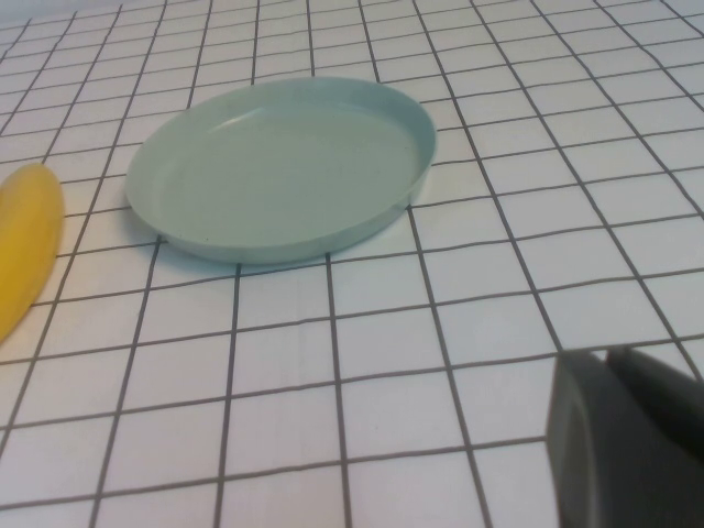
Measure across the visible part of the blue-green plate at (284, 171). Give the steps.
Physical size ≈ 18.3 cm
Edges: (127, 195), (434, 148)
Size in the image = √((434 − 127)² + (195 − 148)²) = 311 px
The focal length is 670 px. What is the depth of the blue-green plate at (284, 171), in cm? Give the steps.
Depth = focal length × physical size / size in the image = 670 × 18.3 / 311 = 39.4 cm
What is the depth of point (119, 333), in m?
0.333
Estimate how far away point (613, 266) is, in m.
0.329
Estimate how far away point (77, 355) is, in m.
0.326
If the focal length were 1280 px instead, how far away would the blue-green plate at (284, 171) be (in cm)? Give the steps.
Depth = focal length × physical size / size in the image = 1280 × 18.3 / 311 = 75.3 cm
